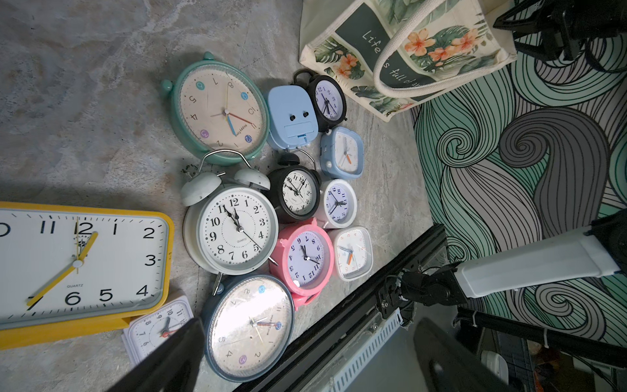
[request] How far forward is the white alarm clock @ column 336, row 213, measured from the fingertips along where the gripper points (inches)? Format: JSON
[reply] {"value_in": 11.6}
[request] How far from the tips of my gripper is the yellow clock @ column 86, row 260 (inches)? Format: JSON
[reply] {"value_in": 9.3}
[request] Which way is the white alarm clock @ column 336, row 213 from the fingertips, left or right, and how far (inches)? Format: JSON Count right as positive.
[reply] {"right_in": 2.0}
